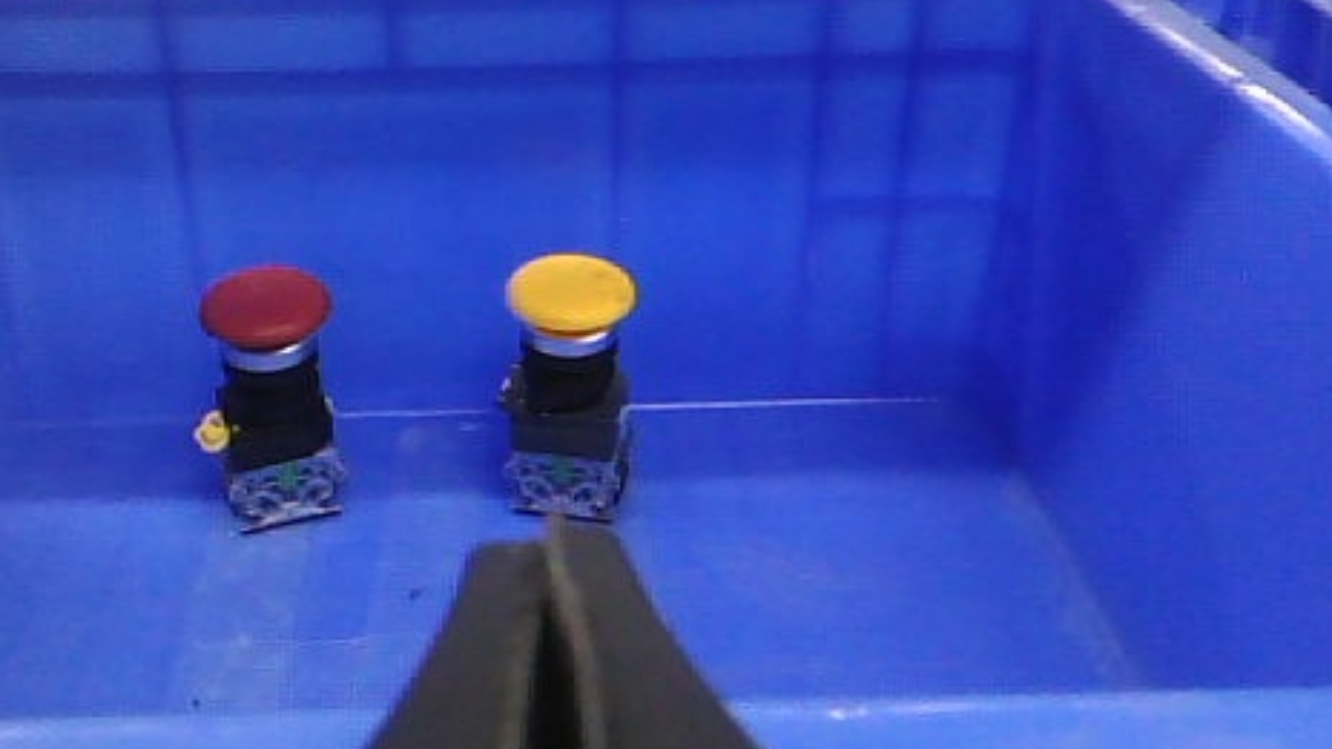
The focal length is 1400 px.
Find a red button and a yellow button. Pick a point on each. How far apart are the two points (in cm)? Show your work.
Red button: pixel (256, 308), depth ≈ 39.5 cm
Yellow button: pixel (564, 294), depth ≈ 39.4 cm
Gap in the image plane ≈ 8.6 cm
Depth gap = 39.5 - 39.4 = 0.1 cm
Total distance = sqrt(gap in the image plane^2 + depth gap^2) = sqrt(8.6^2 + 0.1^2) = 8.6 cm
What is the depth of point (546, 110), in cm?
42.0
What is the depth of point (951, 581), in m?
0.395
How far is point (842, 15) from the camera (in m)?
0.409
